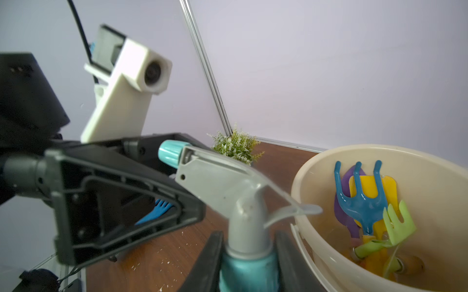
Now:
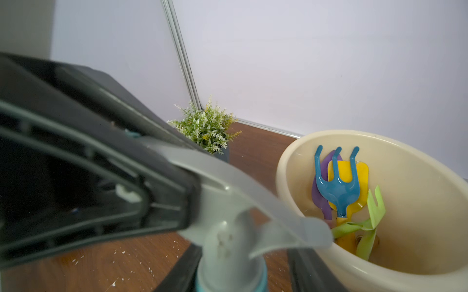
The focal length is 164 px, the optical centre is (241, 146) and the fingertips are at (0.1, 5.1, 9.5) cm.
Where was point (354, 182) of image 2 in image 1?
[380, 197]
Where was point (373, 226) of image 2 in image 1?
[393, 242]
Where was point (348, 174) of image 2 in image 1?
[373, 189]
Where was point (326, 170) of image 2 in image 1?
[348, 185]
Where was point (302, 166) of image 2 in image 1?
[322, 183]
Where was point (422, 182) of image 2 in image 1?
[455, 195]
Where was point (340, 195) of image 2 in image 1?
[365, 211]
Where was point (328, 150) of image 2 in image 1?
[348, 165]
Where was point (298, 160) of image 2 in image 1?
[317, 177]
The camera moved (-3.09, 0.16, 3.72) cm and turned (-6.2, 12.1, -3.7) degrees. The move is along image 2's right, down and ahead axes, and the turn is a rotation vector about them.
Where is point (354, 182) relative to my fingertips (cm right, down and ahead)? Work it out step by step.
Match in image 1: (380, 197)
Lens distortion: small
Corrected for the turn = (380, 197) rotated by (6.2, -12.1, 3.7) degrees = (324, 179)
Shift in x = 324 - 354 = -30 px
Pixels from centre = 324 - 241 = 83 px
Depth = (focal length * move right - pixels from centre * move ahead) / shift = (164 * (-3.09) - 83 * 3.72) / (-30) = (-506.76 - 308.76) / (-30) = -815.52 / (-30) = 27.2 cm
Right of the camera: about 18.8 cm
Down from the camera: about 5.6 cm
Offset = (right, down, depth) - fingertips = (18.8, 5.6, 27.2) - (0.1, 5.1, 9.5) = (18.7, 0.5, 17.7) cm
Between the fingers? no
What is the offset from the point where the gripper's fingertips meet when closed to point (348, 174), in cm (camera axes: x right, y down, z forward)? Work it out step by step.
Match in image 1: (373, 189)
Lens distortion: small
Corrected for the turn = (373, 189) rotated by (6.2, -12.1, 3.7) degrees = (320, 172)
Shift in x = 320 - 348 = -28 px
Pixels from centre = 320 - 241 = 79 px
Depth = (focal length * move right - pixels from centre * move ahead) / shift = (164 * (-3.09) - 79 * 3.72) / (-28) = (-506.76 - 293.88) / (-28) = -800.64 / (-28) = 28.6 cm
Right of the camera: about 18.6 cm
Down from the camera: about 4.5 cm
Offset = (right, down, depth) - fingertips = (18.6, 4.5, 28.6) - (0.1, 5.1, 9.5) = (18.5, -0.6, 19.1) cm
Between the fingers? no
